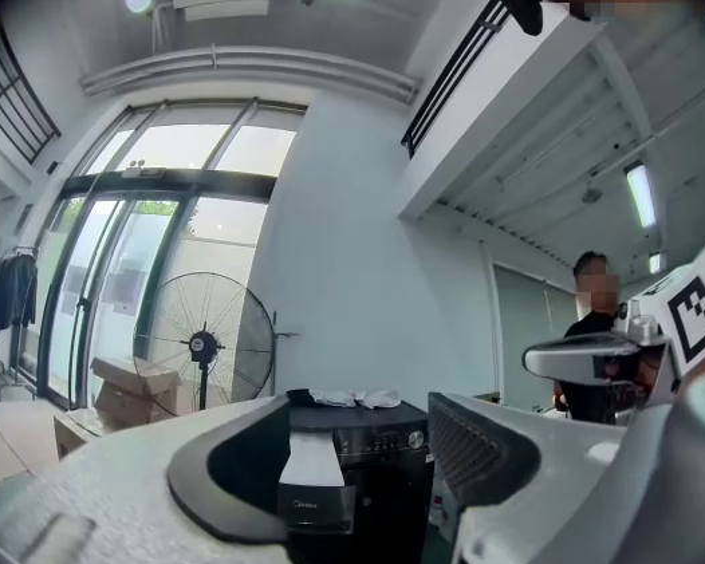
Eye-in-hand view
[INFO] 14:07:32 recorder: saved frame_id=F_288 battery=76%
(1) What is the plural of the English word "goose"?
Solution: The plural of "goose" is "geese".
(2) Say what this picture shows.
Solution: It shows a wide-angle view from a gripper facing a black Midea washing machine with its detergent drawer pulled out, in a tall white room.
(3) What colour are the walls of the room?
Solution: The walls are white.
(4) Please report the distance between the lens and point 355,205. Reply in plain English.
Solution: From the viewpoint of this photo, point 355,205 is 182 cm away.
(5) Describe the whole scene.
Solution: A black front-loading machine with white cloth on top stands in a tall room, seen between the two jaws of a gripper. To the left are a large round fan, a cardboard box and tall glass doors letting in daylight. On the right, a person in a dark top stands below an upper level with a black railing.
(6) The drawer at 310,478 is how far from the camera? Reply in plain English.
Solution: The distance between the lens and the drawer at 310,478 is 34 cm.
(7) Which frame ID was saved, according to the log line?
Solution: F_288
